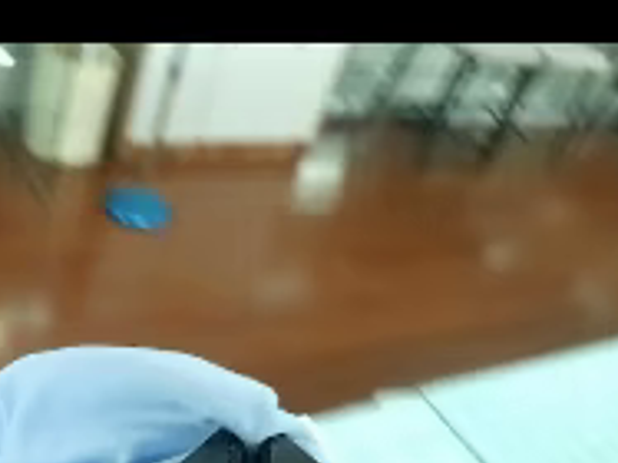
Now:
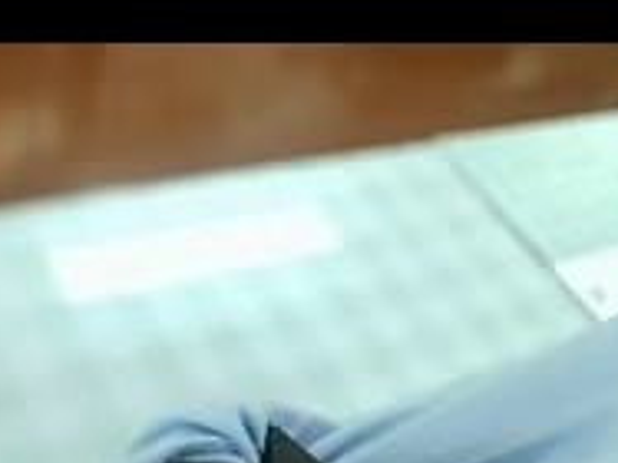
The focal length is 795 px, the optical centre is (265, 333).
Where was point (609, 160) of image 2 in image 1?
[598, 399]
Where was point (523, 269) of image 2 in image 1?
out of view
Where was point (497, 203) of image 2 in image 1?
[487, 457]
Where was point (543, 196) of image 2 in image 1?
[534, 446]
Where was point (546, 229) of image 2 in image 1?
out of view
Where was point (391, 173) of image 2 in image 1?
[378, 430]
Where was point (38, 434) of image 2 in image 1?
out of view
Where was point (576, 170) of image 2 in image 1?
[566, 413]
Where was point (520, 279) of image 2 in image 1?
out of view
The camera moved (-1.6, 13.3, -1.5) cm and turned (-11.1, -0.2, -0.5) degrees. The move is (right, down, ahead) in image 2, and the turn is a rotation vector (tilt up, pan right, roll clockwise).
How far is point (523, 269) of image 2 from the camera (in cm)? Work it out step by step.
Same point in image 1: out of view, so can't triangulate
Depth by eye ≈ 97.3 cm
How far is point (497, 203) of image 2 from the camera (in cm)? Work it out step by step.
Same point in image 1: (487, 457)
Lens distortion: small
Corrected for the turn = (487, 457) rotated by (11.1, 0.2, 0.5) degrees = (487, 304)
Shift in y = 304 - 203 = 101 px
Pixels from centre = 304 - 333 = -29 px
Depth = (focal length · move down - pixels from centre · move ahead) / shift = (795 · 13.3 - (-29) · (-1.5)) / 101 = (10573.5 - 43.5) / 101 = 10530 / 101 = 104.3 cm
